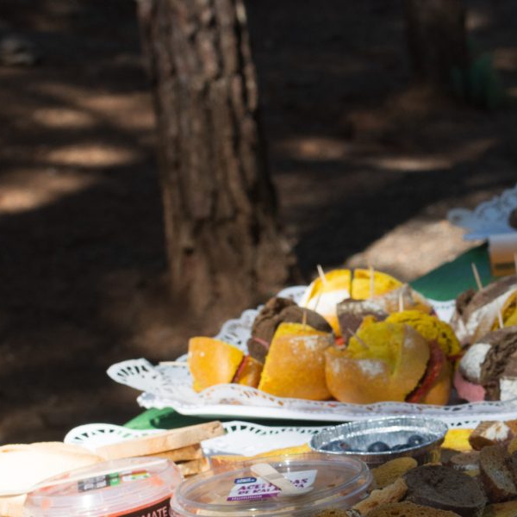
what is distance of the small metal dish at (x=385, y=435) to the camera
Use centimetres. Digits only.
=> 105.0
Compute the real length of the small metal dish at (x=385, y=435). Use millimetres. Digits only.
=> 86
